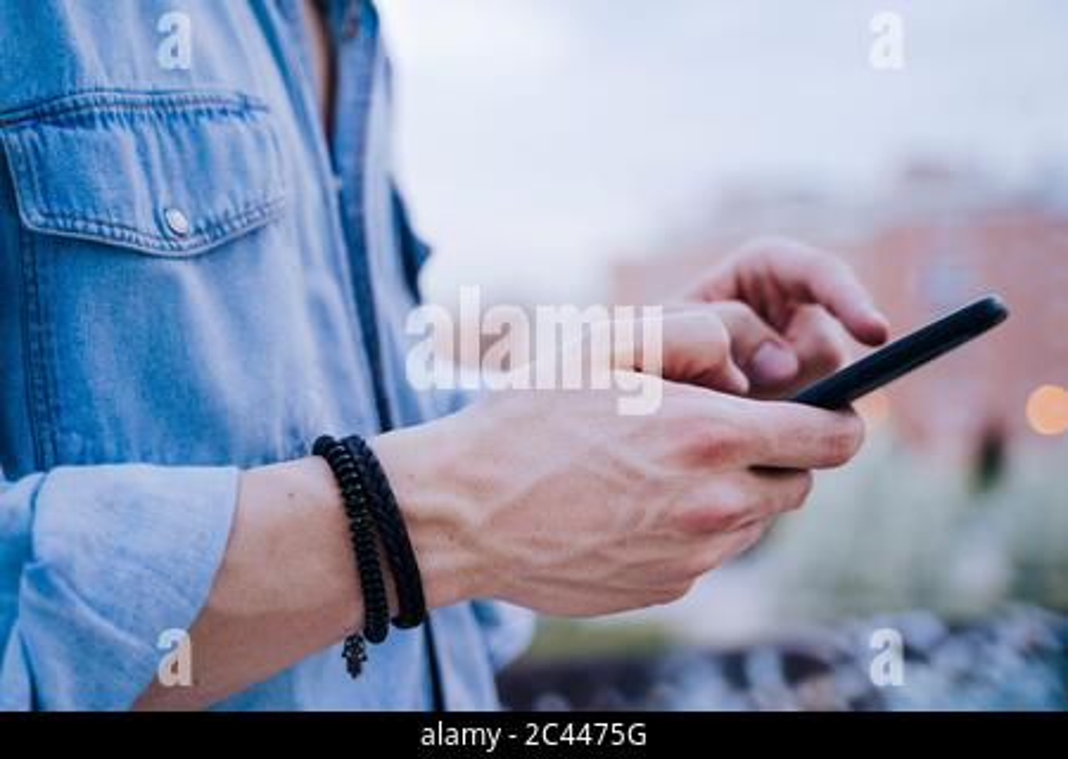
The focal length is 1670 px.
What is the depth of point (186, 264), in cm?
56.7
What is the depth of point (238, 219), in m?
0.586
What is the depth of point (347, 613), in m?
0.538
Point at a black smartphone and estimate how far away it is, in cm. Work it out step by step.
Position in the image: (905, 354)
Edges: (796, 402), (1005, 307)
Span in the image = sqrt((1005 - 796)**2 + (402 - 307)**2) = 230 px
True span ~ 7.6 cm
Distance = focal length * true span / span in the image = 1670 * 7.6 / 230 = 55.2 cm
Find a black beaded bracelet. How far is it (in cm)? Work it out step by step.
Position in the image: (361, 551)
Edges: (342, 444), (361, 670)
Span in the image = sqrt((361 - 342)**2 + (670 - 444)**2) = 227 px
True span ~ 7.2 cm
Distance = focal length * true span / span in the image = 1670 * 7.2 / 227 = 53.0 cm
